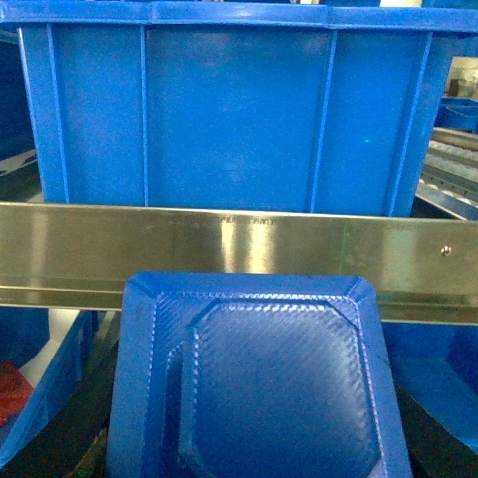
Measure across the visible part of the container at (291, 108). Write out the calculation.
True size ≈ 30.4 cm
Opposite edges: (29, 100), (435, 113)
Apparent size = √((435 − 29)² + (113 − 100)²) = 406 px
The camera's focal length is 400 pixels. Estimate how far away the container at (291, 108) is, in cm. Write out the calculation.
Distance = focal length × true size / apparent size = 400 × 30.4 / 406 = 30.0 cm
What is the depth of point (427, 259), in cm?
32.5
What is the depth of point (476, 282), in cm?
34.0
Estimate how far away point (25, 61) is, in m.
0.287
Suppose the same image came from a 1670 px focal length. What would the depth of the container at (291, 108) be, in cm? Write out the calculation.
Distance = focal length × true size / apparent size = 1670 × 30.4 / 406 = 125.0 cm
